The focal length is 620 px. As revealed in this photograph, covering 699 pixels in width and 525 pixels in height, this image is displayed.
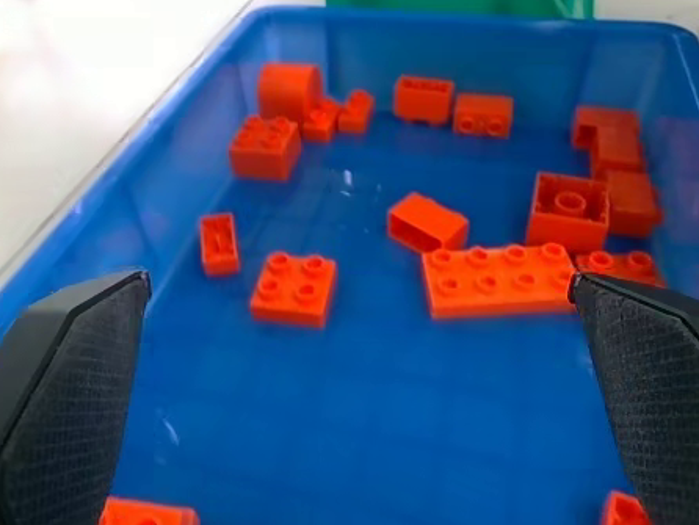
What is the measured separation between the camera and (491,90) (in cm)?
35.2

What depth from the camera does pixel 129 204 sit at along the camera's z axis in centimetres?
23.9

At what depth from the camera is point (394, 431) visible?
0.713ft

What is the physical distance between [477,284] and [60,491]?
0.20m

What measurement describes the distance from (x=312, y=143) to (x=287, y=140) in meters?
0.03

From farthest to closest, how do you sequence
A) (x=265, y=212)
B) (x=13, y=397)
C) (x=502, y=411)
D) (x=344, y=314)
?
(x=265, y=212) > (x=344, y=314) > (x=502, y=411) > (x=13, y=397)

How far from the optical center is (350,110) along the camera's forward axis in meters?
0.35

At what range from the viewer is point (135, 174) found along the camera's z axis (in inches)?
9.52

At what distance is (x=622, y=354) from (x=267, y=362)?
165 millimetres

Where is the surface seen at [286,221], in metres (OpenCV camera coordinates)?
(-0.031, -0.020, 0.299)

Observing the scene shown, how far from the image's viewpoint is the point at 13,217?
1.039 feet

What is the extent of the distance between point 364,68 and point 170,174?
0.15m

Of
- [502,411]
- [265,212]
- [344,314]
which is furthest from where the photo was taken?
[265,212]

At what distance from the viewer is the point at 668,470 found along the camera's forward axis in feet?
0.26

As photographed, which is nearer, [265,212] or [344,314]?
[344,314]

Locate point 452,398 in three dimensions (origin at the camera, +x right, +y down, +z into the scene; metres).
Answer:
(0.036, 0.049, 0.225)

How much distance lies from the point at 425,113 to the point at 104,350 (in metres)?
0.30

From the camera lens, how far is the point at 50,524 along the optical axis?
0.209 ft

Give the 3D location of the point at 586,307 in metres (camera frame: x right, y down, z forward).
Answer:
(0.039, 0.007, 0.104)

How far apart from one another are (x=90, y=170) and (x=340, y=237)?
0.525 ft

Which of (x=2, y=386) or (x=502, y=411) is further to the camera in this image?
(x=502, y=411)

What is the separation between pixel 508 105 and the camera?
34.5cm

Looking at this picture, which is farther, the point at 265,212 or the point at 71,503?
the point at 265,212
